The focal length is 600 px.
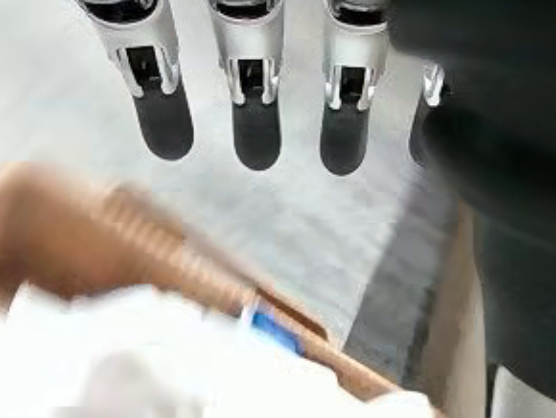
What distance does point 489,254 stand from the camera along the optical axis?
3.03 inches

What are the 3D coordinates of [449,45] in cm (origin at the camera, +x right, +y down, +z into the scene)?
(1.8, -1.7, 6.4)

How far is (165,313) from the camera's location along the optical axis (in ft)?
1.192

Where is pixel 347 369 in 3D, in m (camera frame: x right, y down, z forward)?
(0.052, 0.121, 0.435)

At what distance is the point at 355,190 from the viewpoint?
36.05 inches

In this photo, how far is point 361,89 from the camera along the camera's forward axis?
0.525ft

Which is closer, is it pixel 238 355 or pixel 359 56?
pixel 359 56

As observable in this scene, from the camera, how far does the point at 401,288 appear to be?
0.829 metres

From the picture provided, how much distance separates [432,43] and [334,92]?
98 millimetres

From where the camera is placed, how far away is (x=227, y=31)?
0.152 metres

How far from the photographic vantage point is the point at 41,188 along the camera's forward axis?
402 mm

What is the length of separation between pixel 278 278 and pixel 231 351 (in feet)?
1.333

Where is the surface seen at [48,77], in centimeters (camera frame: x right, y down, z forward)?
(-28.2, -15.8, 76.2)

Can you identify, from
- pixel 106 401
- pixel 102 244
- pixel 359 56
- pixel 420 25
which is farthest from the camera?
pixel 102 244

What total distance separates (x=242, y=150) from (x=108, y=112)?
0.620m

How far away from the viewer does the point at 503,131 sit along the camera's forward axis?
0.066 metres

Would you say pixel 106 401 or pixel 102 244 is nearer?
pixel 106 401

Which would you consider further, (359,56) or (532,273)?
(359,56)

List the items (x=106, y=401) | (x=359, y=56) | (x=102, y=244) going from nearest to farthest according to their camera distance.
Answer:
(x=359, y=56)
(x=106, y=401)
(x=102, y=244)

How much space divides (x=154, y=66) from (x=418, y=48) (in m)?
0.105

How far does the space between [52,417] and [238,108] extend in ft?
0.628

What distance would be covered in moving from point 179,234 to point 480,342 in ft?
0.989

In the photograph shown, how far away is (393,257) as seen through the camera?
2.812ft
